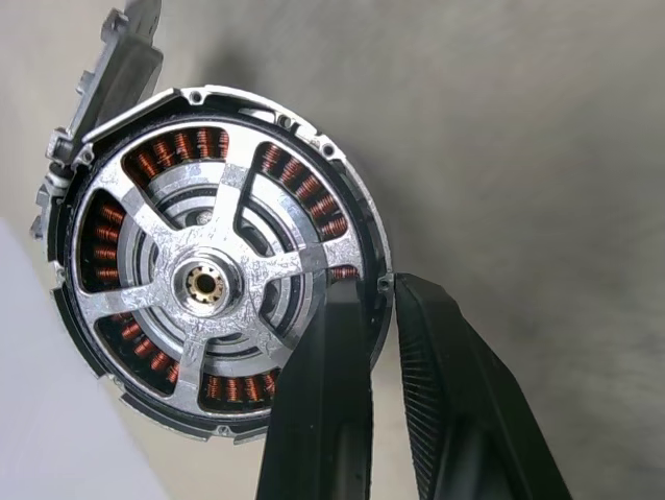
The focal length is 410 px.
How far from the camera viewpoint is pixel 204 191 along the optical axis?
98mm

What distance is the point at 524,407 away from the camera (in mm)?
64

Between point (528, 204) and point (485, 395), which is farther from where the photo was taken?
point (528, 204)

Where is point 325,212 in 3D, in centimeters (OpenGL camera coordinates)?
(-0.2, 0.9, -9.6)

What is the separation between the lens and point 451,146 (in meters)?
0.114

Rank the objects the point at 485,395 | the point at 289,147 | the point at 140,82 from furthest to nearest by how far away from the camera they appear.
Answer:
1. the point at 140,82
2. the point at 289,147
3. the point at 485,395

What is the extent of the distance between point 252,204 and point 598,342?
3.84 inches

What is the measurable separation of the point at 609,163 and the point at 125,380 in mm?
128

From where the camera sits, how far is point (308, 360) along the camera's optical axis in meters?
0.067

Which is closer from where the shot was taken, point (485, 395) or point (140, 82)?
point (485, 395)

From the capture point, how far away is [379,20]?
0.381ft

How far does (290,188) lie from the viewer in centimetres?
9.5

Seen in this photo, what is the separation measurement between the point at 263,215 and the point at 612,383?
0.103m

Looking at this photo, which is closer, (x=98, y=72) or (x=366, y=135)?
(x=98, y=72)

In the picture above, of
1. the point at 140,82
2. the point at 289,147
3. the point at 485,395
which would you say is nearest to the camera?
the point at 485,395

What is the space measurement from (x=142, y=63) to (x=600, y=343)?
146 mm

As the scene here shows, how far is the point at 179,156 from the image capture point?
96 millimetres

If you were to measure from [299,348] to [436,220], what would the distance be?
7.1 cm

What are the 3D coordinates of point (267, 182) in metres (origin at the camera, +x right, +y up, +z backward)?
(-0.015, 0.016, -0.095)

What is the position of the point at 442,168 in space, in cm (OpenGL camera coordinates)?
(3.2, 2.3, -11.8)

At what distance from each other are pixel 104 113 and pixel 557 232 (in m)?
0.121

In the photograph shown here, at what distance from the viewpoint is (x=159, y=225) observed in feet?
0.312

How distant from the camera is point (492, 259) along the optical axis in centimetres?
11.8
